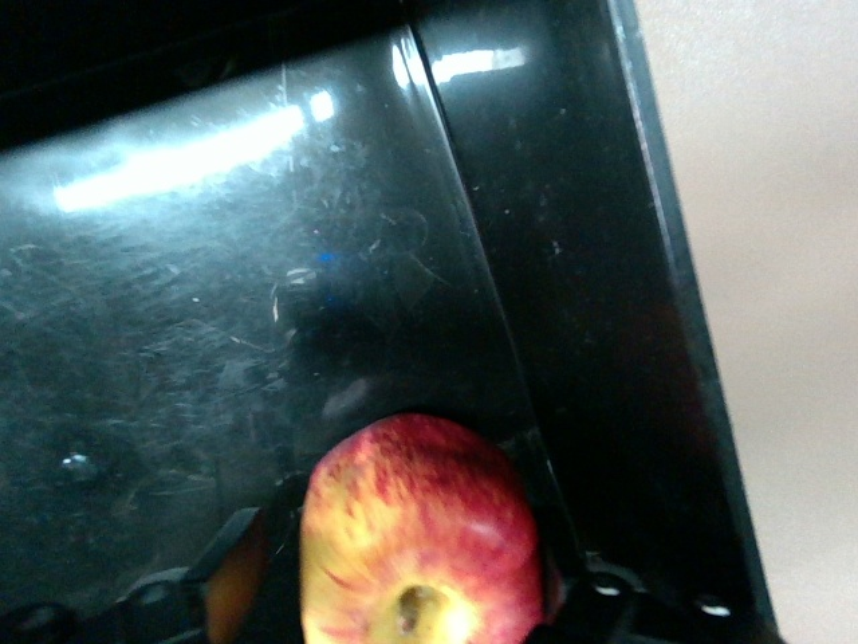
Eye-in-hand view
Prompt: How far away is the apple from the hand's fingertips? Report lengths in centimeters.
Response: 5.4 centimeters

